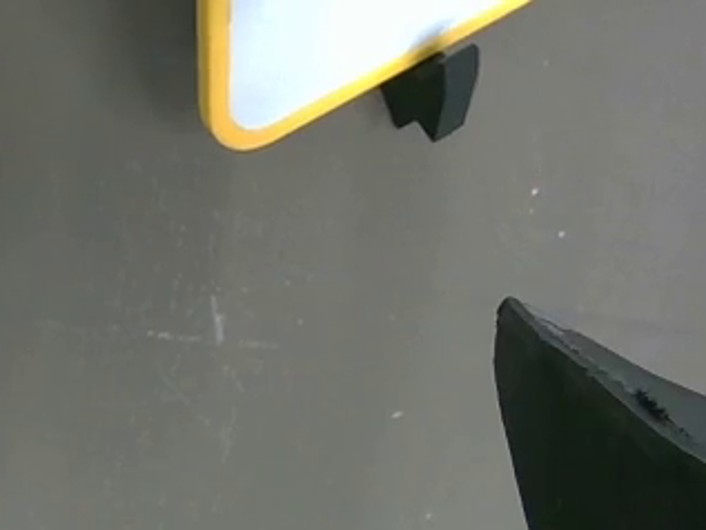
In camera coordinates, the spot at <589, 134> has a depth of 33.3 centimetres.
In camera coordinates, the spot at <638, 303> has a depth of 36.0 centimetres.
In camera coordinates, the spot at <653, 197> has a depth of 35.8 centimetres.
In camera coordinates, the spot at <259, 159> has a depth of 25.5 centimetres.
